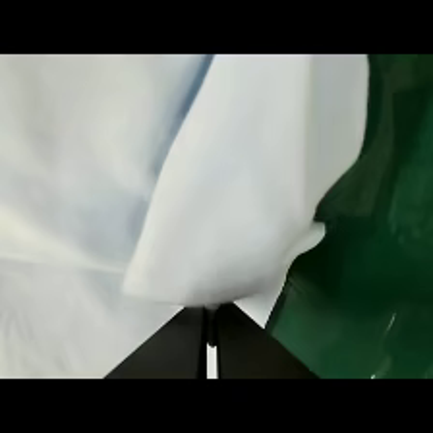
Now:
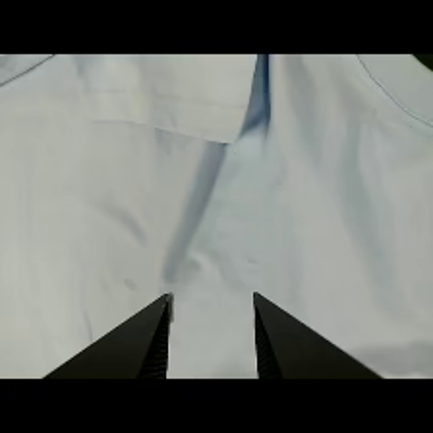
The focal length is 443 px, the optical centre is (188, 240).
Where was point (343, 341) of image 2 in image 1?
out of view
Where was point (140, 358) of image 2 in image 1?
on the gripper
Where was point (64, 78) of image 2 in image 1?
out of view
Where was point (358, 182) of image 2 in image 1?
out of view
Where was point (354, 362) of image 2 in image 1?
on the gripper
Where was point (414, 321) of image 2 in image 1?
out of view
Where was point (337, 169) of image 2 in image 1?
out of view
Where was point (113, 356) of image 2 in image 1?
on the gripper
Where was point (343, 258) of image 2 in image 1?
out of view
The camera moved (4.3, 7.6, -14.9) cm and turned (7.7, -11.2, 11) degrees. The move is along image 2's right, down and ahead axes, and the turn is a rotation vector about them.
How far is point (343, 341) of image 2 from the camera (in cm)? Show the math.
Same point in image 1: out of view, so can't triangulate
Depth by eye ~ 32.0 cm
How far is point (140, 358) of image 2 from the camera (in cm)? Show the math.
Same point in image 1: it moves with the camera, so can't triangulate
Depth by eye ~ 12.0 cm
